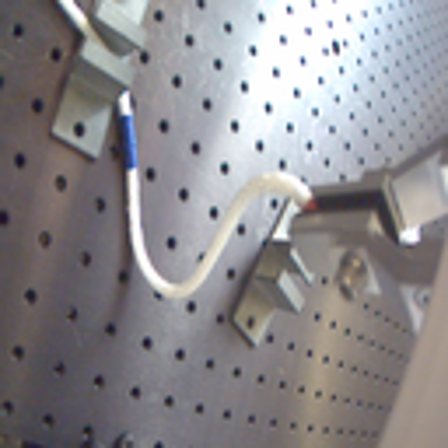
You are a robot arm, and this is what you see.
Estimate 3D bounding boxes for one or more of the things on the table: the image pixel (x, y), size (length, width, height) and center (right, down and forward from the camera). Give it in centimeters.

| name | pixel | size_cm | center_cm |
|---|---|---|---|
| gray metal bracket | [281, 281] | [7.3, 5.5, 2.9] | [4.0, 3.0, 26.0] |

